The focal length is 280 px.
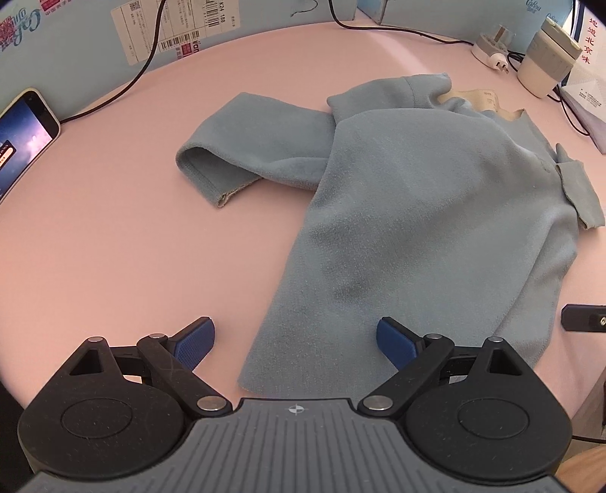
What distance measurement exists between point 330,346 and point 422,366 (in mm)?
75

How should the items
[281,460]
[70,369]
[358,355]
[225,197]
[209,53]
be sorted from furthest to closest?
[209,53] > [225,197] > [358,355] > [70,369] > [281,460]

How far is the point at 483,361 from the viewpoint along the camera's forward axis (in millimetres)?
71

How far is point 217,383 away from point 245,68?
268 millimetres

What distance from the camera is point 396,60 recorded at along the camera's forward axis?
0.26 m

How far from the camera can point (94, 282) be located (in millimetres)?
158

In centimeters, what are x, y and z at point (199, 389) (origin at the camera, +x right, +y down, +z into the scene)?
(-2.5, 3.6, 6.6)

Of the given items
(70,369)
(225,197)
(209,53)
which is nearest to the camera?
(70,369)

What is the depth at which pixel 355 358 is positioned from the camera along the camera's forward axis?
144 mm

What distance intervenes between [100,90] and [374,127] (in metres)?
0.27

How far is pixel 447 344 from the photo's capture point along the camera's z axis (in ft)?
0.28

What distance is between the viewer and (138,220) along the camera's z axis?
0.17 metres

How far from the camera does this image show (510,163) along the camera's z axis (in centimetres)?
16.2

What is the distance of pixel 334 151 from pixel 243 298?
10.1cm

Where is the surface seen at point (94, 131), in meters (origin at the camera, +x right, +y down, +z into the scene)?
(-0.190, -0.116, 0.201)

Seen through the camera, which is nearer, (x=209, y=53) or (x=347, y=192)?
(x=347, y=192)

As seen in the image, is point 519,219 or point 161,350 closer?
point 161,350

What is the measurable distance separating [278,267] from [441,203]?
0.347 feet

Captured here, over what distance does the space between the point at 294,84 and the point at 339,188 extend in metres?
0.14

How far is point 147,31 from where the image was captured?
183 mm

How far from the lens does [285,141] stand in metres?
0.19

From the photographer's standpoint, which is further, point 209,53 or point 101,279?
point 209,53

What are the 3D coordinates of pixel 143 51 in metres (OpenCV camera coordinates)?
(-0.153, -0.205, 0.201)
